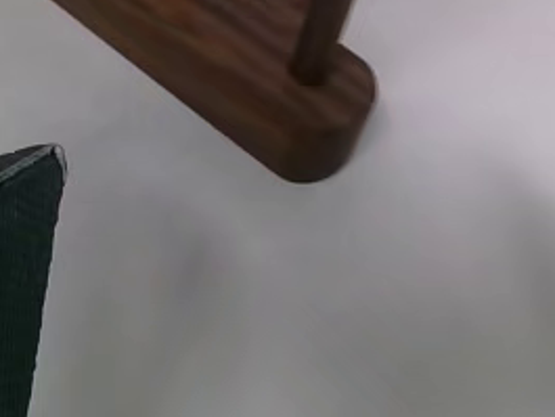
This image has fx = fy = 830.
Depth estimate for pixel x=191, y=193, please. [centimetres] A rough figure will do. It's roughly 16 cm from the lens.
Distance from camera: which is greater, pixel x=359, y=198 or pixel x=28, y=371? Pixel x=359, y=198, it's more distant.
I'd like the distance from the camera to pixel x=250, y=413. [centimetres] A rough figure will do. Approximately 14 cm.
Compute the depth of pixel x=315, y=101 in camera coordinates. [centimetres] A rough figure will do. Depth: 16 cm.
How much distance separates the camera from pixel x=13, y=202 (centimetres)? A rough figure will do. Somewhere near 9 cm.
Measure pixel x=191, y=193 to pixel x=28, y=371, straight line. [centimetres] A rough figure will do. Roughly 7 cm in a straight line.
